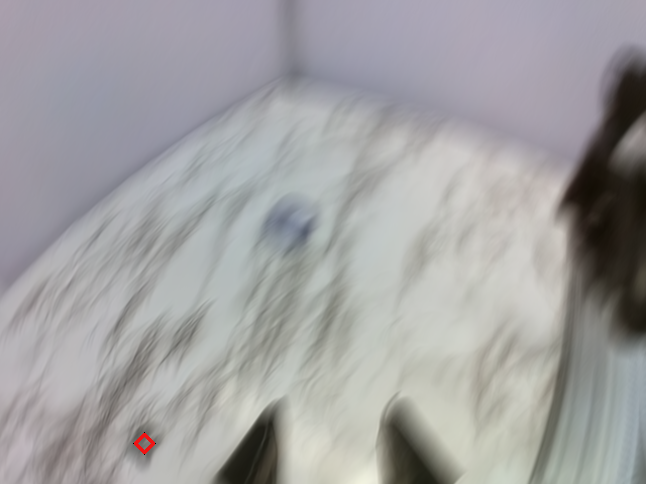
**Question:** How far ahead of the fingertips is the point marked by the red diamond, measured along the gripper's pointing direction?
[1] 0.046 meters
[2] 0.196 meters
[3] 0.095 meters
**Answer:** [3] 0.095 meters

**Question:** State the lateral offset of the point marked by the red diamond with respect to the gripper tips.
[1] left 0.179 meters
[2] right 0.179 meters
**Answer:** [1] left 0.179 meters

